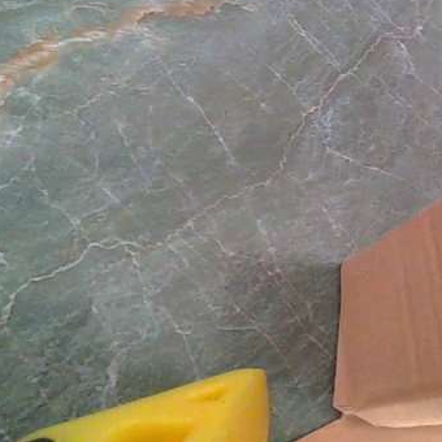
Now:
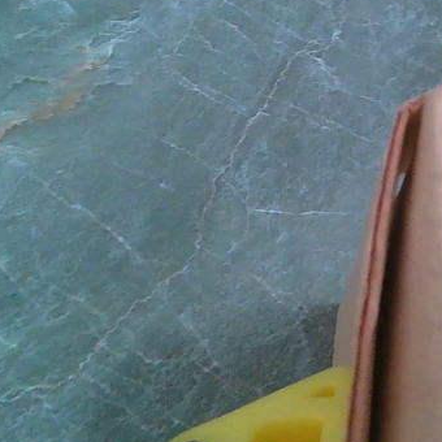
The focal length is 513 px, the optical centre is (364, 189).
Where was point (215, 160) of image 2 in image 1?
[307, 99]
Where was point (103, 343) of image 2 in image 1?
[190, 223]
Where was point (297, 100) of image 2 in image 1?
[379, 72]
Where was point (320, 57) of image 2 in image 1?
[403, 43]
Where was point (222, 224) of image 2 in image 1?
[304, 154]
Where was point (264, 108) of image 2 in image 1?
[353, 69]
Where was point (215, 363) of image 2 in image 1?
[277, 270]
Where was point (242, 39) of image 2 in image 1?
[346, 6]
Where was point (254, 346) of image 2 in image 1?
[311, 265]
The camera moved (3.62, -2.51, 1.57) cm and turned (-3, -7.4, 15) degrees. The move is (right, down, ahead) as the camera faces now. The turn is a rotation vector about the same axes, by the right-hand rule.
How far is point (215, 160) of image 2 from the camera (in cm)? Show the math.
In image 1: (307, 99)
Lens distortion: small
Without the rotation = (307, 99) rotated by (3, 7.4, -15) degrees = (348, 82)
Shift in x = 348 - 215 = 133 px
Pixels from centre = 348 - 364 = -16 px
Depth = (focal length · move right - pixels from centre · move ahead) / shift = (513 · 3.62 - (-16) · 1.57) / 133 = (1857.06 - (-25.12)) / 133 = 1882.18 / 133 = 14.2 cm
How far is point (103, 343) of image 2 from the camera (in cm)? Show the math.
In image 1: (190, 223)
Lens distortion: small
Without the rotation = (190, 223) rotated by (3, 7.4, -15) degrees = (272, 229)
Shift in x = 272 - 103 = 169 px
Pixels from centre = 272 - 364 = -92 px
Depth = (focal length · move right - pixels from centre · move ahead) / shift = (513 · 3.62 - (-92) · 1.57) / 169 = (1857.06 - (-144.44)) / 169 = 2001.5 / 169 = 11.8 cm
